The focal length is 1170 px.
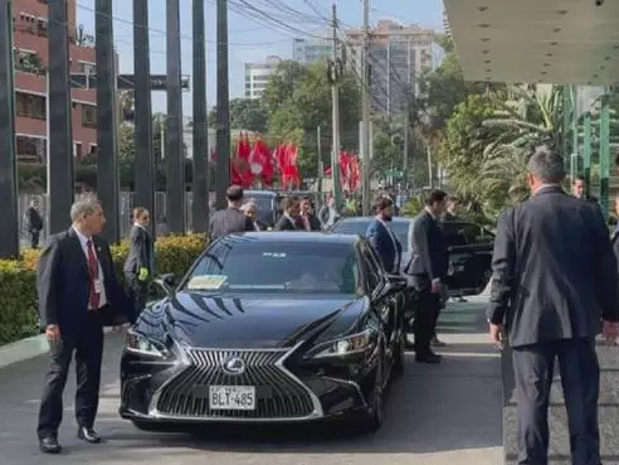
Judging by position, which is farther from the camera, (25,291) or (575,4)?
(575,4)

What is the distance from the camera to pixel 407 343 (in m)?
13.6

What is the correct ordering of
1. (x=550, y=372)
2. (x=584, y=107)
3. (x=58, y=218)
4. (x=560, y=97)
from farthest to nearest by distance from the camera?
(x=560, y=97) > (x=584, y=107) > (x=58, y=218) > (x=550, y=372)

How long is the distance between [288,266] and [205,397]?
2108 millimetres

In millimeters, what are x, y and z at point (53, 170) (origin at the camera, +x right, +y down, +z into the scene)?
(-3704, -892, 16795)

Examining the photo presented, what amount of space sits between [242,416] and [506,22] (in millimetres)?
11966

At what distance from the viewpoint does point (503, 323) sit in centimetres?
638

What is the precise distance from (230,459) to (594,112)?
26528 millimetres

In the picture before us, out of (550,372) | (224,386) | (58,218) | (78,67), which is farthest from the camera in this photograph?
(78,67)

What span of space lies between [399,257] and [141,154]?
8.26 meters

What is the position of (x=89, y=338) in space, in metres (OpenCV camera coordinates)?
(-1.52, 0.73, 8.05)

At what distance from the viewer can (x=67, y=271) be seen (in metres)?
7.89

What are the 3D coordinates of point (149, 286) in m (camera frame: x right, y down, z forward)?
(-1.83, 0.62, 13.29)

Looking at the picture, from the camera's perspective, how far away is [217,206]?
29.0 metres

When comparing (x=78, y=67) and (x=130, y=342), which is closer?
(x=130, y=342)

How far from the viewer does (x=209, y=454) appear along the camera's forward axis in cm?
785

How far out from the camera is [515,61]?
2445 centimetres

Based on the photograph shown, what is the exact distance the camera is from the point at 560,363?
6310 mm

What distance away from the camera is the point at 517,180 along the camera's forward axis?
3816 cm

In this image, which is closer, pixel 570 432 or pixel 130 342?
pixel 570 432

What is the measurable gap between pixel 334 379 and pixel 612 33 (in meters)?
14.0

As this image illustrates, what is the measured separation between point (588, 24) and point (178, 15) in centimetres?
846

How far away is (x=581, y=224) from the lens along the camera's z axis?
20.5 feet
